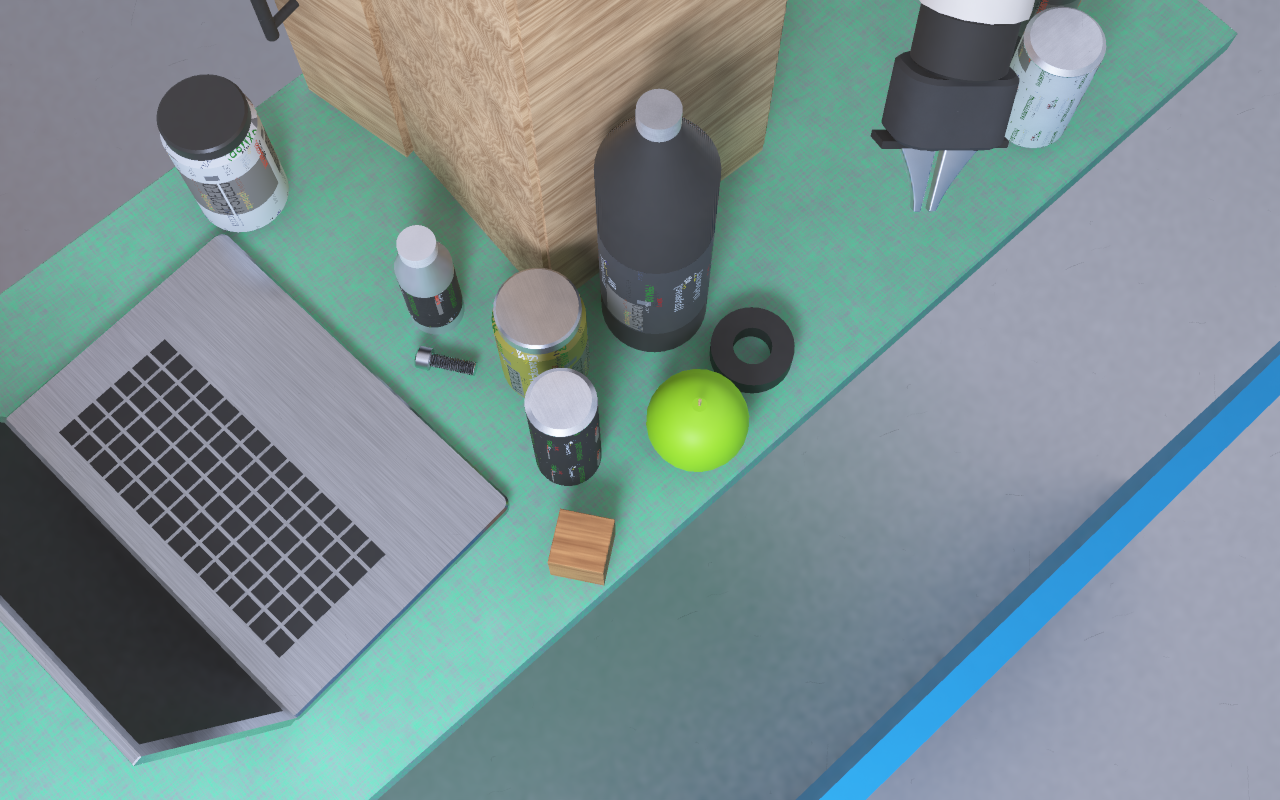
Q: Can I get the width of the jar located at <222, 152>? Report lengths in millimeters.
A: about 75 mm
Q: Need the farther of the bolt and the bottle located at <656, 224> from the camera.
A: the bolt
Q: Checking: how far is the bolt located at <443, 362> from the laptop located at <220, 513>? Report lengths in millimeters.
A: about 212 mm
